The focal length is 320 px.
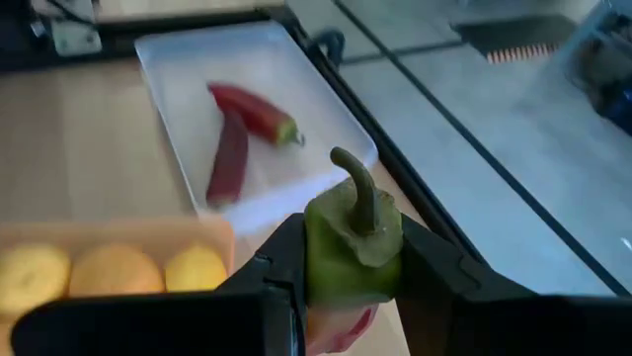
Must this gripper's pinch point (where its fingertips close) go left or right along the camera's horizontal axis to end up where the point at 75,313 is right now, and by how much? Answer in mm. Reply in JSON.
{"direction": "left", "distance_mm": 37}

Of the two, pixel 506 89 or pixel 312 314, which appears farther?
pixel 506 89

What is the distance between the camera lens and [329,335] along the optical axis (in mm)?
101

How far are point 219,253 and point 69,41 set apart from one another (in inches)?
15.23

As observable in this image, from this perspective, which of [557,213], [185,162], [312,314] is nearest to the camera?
[312,314]

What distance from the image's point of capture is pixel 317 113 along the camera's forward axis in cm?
41.3

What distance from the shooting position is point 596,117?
1.95 m

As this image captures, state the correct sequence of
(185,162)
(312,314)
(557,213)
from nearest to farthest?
(312,314), (185,162), (557,213)

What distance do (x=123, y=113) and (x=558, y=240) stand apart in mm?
1653

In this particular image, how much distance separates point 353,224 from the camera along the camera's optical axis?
0.09 metres

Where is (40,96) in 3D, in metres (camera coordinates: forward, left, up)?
(0.389, 0.337, 0.100)

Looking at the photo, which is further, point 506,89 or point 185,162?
point 506,89

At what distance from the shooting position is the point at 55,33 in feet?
1.38

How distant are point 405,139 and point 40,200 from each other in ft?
4.98

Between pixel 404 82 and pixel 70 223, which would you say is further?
pixel 404 82

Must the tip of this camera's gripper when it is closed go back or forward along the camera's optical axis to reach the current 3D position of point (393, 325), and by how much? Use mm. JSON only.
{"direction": "forward", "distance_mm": 185}

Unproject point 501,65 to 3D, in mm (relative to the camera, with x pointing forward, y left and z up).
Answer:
(2139, -1244, 753)

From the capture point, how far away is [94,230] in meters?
0.24

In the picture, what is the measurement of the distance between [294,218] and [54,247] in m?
0.23

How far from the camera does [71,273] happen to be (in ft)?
0.76

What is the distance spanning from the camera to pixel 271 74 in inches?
18.37

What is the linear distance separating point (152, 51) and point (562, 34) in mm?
3021

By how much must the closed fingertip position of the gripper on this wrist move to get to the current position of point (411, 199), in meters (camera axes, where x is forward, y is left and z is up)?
(0.265, -0.100, -0.006)

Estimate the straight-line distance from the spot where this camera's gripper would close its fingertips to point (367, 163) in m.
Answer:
0.23

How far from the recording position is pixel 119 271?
23.1 centimetres

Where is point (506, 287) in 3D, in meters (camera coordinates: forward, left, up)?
(0.060, -0.036, -0.021)

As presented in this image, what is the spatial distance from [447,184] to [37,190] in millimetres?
1470
